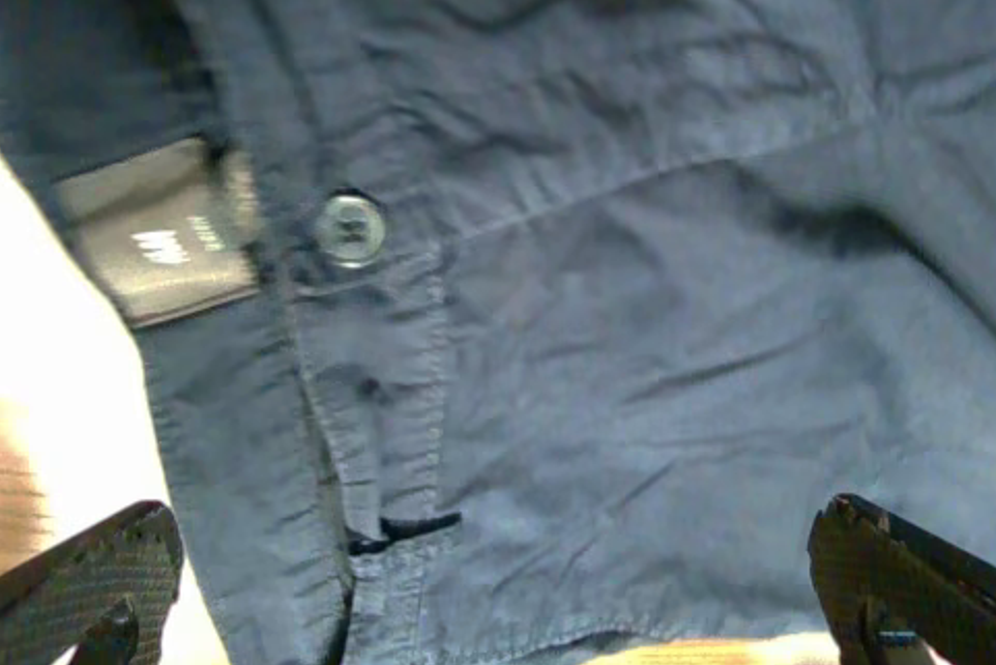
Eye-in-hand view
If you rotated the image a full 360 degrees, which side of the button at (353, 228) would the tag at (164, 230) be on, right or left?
left

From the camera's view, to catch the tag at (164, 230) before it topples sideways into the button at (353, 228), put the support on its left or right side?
right

